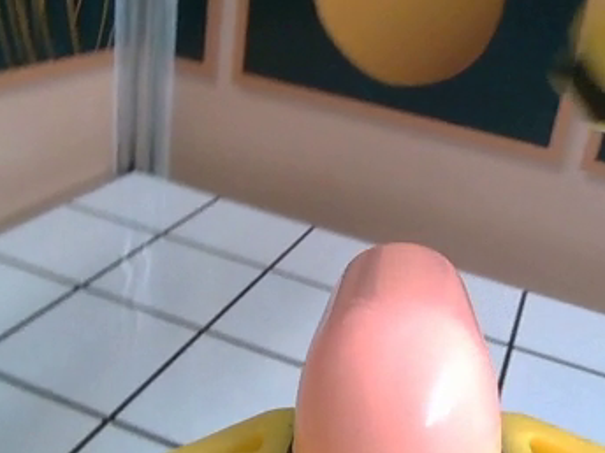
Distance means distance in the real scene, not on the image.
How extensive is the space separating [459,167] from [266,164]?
0.201 meters

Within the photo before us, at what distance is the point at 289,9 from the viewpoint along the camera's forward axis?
65.4 cm

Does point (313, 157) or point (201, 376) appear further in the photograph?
point (313, 157)

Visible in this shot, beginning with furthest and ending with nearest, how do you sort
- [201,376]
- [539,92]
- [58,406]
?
[539,92], [201,376], [58,406]

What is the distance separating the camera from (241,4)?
0.672 meters

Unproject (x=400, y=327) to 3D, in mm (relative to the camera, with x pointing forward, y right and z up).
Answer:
(69, 10, -10)

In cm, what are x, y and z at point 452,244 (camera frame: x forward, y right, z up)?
(66.4, 14.6, -1.8)

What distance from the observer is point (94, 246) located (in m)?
0.573

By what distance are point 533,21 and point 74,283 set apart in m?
0.421

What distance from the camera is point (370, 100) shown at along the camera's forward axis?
653 mm

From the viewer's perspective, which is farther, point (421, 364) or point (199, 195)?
point (199, 195)

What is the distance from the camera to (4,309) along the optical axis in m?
0.487

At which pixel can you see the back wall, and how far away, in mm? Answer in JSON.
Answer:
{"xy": [408, 167], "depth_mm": 659}

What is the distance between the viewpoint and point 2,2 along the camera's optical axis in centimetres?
56.1

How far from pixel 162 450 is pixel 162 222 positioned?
270mm

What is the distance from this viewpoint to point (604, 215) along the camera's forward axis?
0.598 m

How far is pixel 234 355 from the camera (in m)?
0.468

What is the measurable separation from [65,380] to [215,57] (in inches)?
14.98
